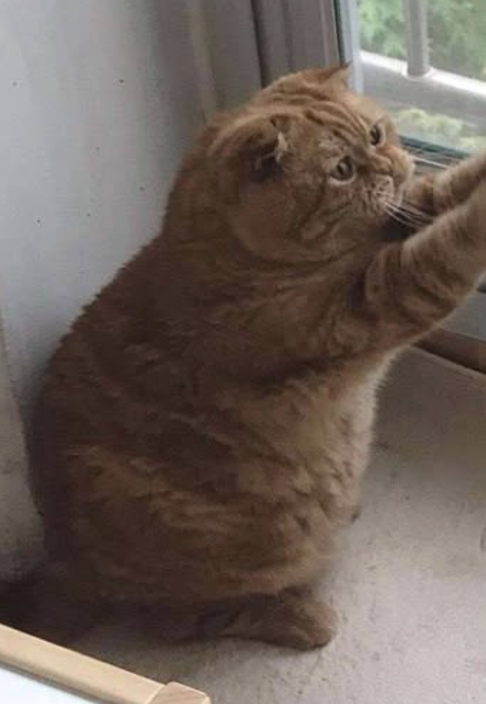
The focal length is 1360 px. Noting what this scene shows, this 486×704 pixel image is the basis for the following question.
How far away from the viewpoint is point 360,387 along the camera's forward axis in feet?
4.35

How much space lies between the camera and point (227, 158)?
1.16m

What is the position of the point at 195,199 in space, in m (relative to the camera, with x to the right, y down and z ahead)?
(-0.04, -0.14, 1.24)

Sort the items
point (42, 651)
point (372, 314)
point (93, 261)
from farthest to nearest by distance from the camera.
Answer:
point (93, 261) > point (372, 314) > point (42, 651)

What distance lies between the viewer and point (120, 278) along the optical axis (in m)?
1.37

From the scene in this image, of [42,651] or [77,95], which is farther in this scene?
[77,95]

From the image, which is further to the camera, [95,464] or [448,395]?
[448,395]

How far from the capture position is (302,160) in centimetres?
116

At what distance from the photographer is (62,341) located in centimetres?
140

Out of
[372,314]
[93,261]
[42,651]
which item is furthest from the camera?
[93,261]

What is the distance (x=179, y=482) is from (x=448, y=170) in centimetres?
40

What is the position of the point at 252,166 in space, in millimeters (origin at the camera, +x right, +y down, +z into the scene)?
(8, -157, 1152)

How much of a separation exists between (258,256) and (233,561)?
0.32 m

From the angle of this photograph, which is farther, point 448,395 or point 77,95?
point 448,395

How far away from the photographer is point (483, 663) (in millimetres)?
1373

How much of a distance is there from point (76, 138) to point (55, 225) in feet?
0.30

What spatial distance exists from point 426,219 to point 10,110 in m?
0.41

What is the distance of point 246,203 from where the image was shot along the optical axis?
3.85 feet

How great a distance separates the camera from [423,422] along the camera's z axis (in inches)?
65.3

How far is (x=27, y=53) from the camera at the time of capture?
1.32 metres

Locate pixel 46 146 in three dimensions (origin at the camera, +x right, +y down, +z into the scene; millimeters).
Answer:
(-198, -206, 1374)

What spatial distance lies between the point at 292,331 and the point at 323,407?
92mm

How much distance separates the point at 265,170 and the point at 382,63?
18.9 inches
